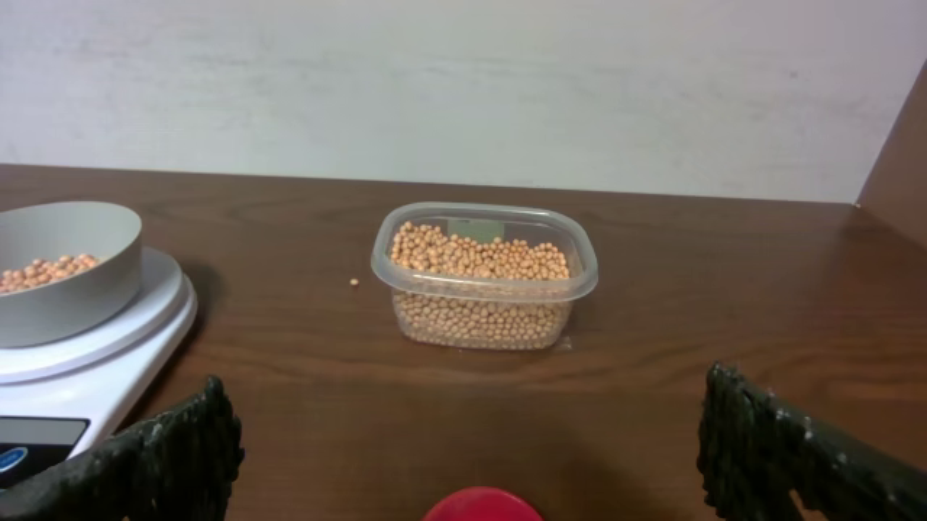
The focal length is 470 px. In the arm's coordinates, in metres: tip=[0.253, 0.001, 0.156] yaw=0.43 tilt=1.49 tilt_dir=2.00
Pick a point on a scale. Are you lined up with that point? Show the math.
Scale: pixel (76, 378)
Spot straight below the gripper: below the image
Gap right in the image ≈ -0.225 m
Gap up in the image ≈ 0.141 m
Image right, in the arm's axes = (cos(yaw), sin(yaw)) = (cos(0.43), sin(0.43)) = (0.909, 0.417)
Image up, in the arm's axes = (-sin(yaw), cos(yaw)) = (-0.417, 0.909)
Move = gap right × image right + gap up × image up = -0.225 × (0.909, 0.417) + 0.141 × (-0.417, 0.909) = (-0.263, 0.034) m
New position = tip + move = (0.253, 0.001) + (-0.263, 0.034) = (-0.010, 0.035) m
Length of the move = √((-0.263)² + 0.034²) = 0.265 m
Lined up (within 0.02 m)? 0.265 ≥ 0.02, so no
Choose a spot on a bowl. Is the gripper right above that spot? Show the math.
Bowl: pixel (49, 311)
Spot straight below the gripper: below the image
Gap right in the image ≈ -0.228 m
Gap up in the image ≈ 0.146 m
Image right, in the arm's axes = (cos(yaw), sin(yaw)) = (cos(0.43), sin(0.43)) = (0.909, 0.417)
Image up, in the arm's axes = (-sin(yaw), cos(yaw)) = (-0.417, 0.909)
Move = gap right × image right + gap up × image up = -0.228 × (0.909, 0.417) + 0.146 × (-0.417, 0.909) = (-0.268, 0.038) m
New position = tip + move = (0.253, 0.001) + (-0.268, 0.038) = (-0.015, 0.039) m
Length of the move = √((-0.268)² + 0.038²) = 0.271 m
Lined up (within 0.02 m)? 0.271 ≥ 0.02, so no
